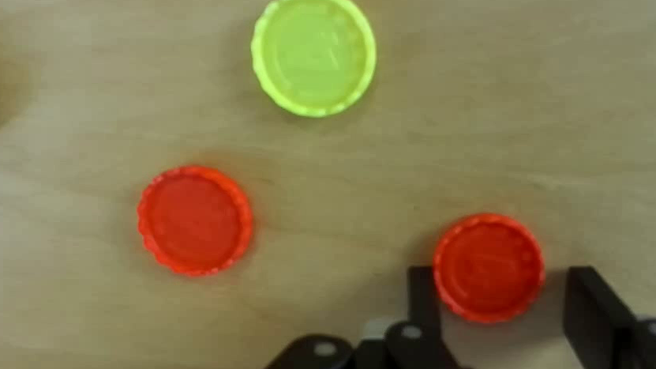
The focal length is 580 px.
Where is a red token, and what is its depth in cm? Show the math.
Pixel: (489, 268)
Edge pixels: (432, 268), (545, 268)
Apparent size = 545 − 432 = 113 px
True size ≈ 3.2 cm
Distance = focal length × true size ÷ apparent size = 580 × 3.2 ÷ 113 = 16.4 cm
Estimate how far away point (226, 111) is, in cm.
16.2
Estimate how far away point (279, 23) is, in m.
0.15
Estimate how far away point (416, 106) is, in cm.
16.0
